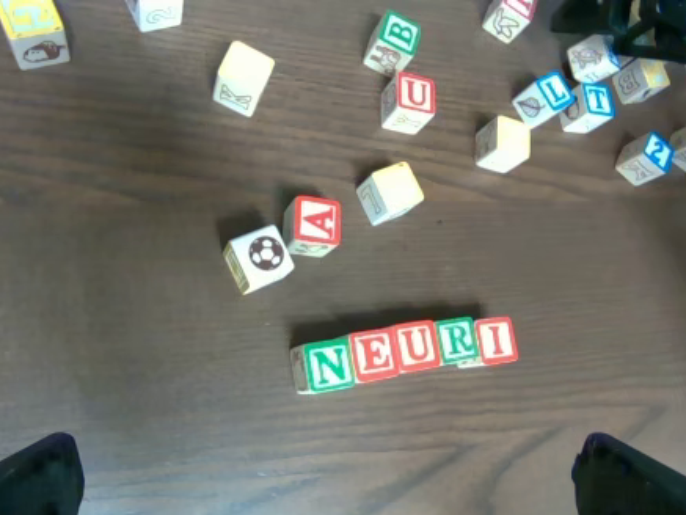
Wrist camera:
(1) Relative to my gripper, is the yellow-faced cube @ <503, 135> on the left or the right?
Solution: right
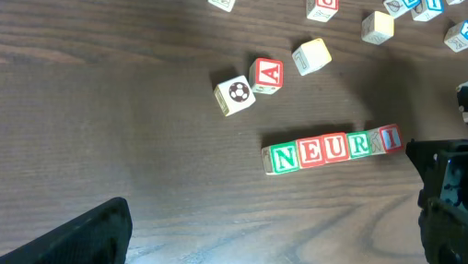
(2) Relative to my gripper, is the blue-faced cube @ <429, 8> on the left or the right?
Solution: right
